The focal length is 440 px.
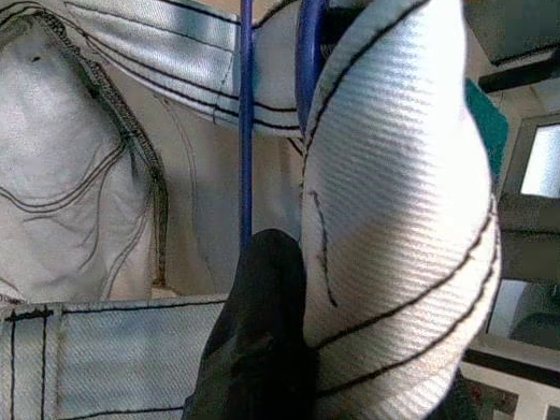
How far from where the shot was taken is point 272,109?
4.71 inches

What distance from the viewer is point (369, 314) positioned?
0.056m

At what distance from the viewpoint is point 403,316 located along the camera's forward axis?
55 mm

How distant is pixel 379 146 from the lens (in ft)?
0.191

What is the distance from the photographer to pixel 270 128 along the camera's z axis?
0.123 m
